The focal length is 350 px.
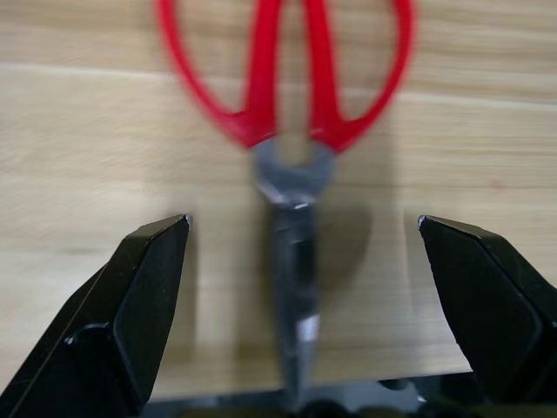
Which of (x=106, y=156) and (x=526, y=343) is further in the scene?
(x=106, y=156)

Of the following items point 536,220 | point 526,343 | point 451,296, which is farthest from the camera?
point 536,220

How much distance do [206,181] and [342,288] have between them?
0.183ft

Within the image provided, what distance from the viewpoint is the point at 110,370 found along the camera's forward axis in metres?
0.062

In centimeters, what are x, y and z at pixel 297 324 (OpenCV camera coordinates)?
(0.5, 3.2, 9.7)

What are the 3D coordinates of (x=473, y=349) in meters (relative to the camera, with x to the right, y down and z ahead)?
(0.045, 0.032, 0.077)

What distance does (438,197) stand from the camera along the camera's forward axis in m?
0.120

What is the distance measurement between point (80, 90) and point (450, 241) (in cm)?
11.8

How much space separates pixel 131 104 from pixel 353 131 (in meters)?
0.072

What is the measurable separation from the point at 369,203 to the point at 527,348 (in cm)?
6.3

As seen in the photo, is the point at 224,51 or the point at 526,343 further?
the point at 224,51

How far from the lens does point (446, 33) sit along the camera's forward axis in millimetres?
129

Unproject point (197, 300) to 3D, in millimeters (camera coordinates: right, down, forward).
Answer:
(-25, 27, 105)

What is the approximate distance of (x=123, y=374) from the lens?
63mm

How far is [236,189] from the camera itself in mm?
111

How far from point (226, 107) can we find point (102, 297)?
72 millimetres

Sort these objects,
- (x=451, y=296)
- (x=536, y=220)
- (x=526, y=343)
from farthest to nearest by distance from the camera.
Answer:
(x=536, y=220) > (x=451, y=296) > (x=526, y=343)

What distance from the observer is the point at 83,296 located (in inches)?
2.54

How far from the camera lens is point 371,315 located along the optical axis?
0.367 feet

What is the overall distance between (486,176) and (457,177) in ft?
0.041

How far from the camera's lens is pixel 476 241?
0.077m

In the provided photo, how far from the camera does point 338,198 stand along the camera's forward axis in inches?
4.52
